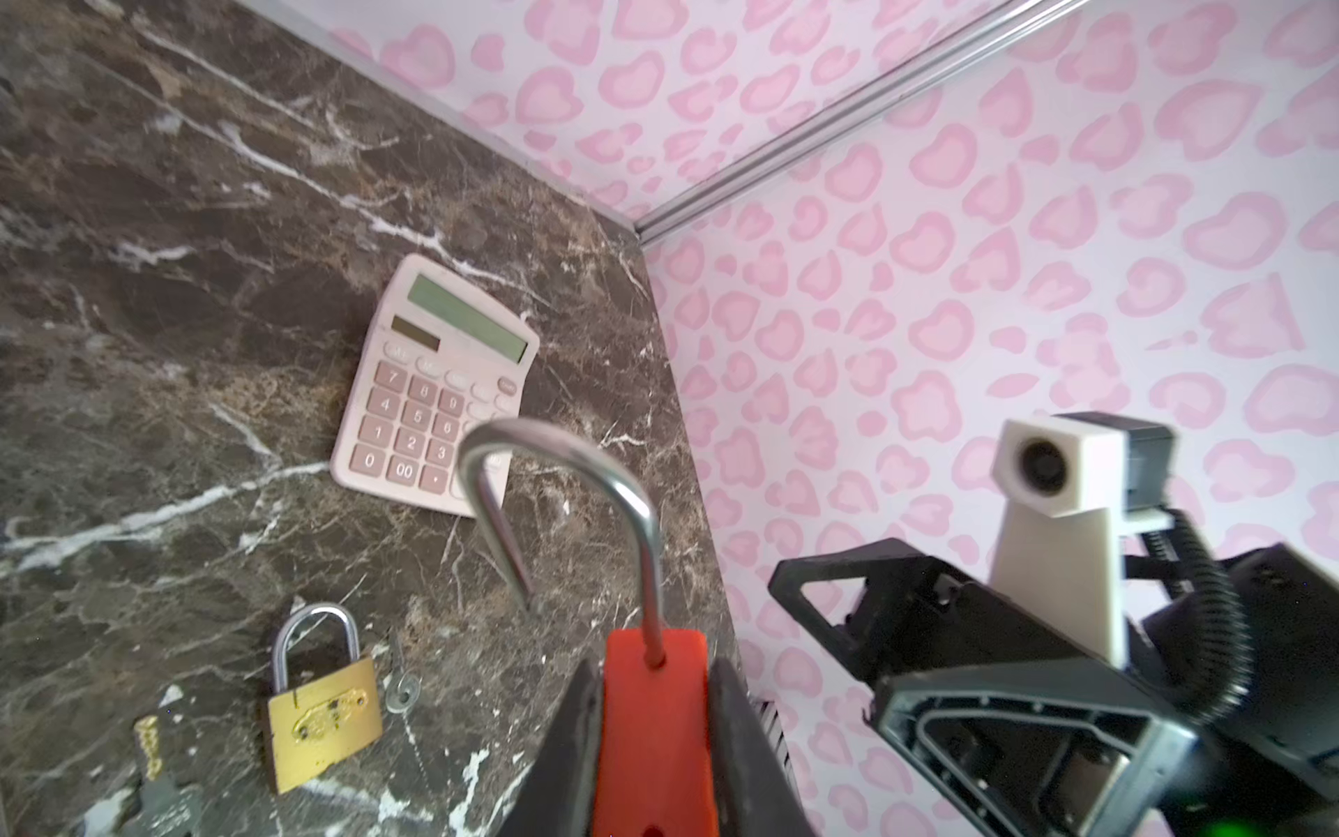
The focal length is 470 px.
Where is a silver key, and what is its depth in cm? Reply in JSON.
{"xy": [402, 695], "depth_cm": 27.5}
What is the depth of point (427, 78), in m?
0.42
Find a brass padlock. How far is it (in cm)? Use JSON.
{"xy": [323, 716], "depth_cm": 22.8}
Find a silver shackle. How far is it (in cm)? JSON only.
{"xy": [323, 608], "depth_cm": 24.2}
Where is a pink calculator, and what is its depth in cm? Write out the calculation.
Pixel: (448, 350)
Opposite edges: (403, 502), (469, 283)
Size in the image = √((469 − 403)² + (502 − 283)²) = 229 px
Actual size ≈ 14.7 cm
Distance = focal length × actual size / size in the image = 470 × 14.7 / 229 = 30.2 cm
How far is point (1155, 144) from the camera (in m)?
0.50
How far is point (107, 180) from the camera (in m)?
0.22
